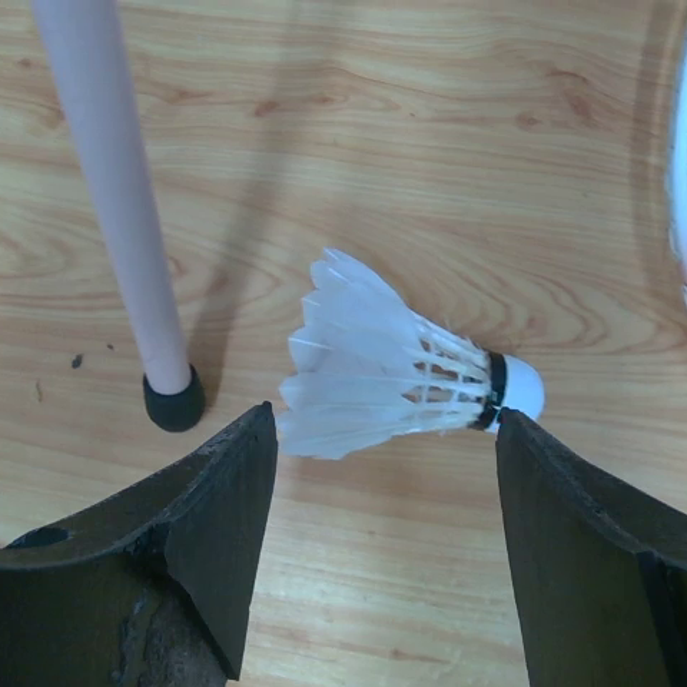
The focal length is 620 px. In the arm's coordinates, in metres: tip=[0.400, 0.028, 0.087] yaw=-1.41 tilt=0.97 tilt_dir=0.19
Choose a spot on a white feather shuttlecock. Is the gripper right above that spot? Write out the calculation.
White feather shuttlecock: at (390, 365)
Going straight down, the gripper lands at: (392, 416)
Error right in the picture ≈ -0.002 m
Error up in the picture ≈ 0.015 m
Picture right, in the arm's axes = (cos(yaw), sin(yaw)) = (cos(-1.41), sin(-1.41)) = (0.160, -0.987)
Picture up, in the arm's axes = (-sin(yaw), cos(yaw)) = (0.987, 0.160)
Move = error right × picture right + error up × picture up = -0.002 × (0.160, -0.987) + 0.015 × (0.987, 0.160) = (0.014, 0.004) m
Target = tip + move = (0.400, 0.028) + (0.014, 0.004) = (0.414, 0.032) m
Distance to move = √(0.014² + 0.004²) = 0.015 m
Lined up (within 0.02 m)? 0.015 < 0.02, so yes
